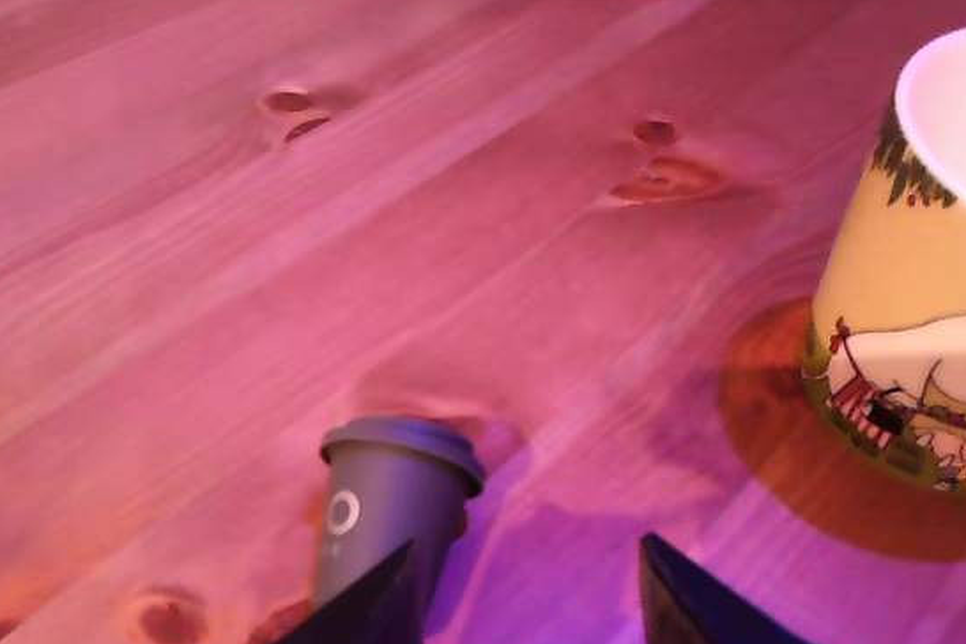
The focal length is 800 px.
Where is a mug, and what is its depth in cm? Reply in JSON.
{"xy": [952, 308], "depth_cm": 15.6}
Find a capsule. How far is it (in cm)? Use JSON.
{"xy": [383, 512], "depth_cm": 15.8}
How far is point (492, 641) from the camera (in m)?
0.17
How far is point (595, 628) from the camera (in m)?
0.17
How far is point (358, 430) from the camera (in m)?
0.16
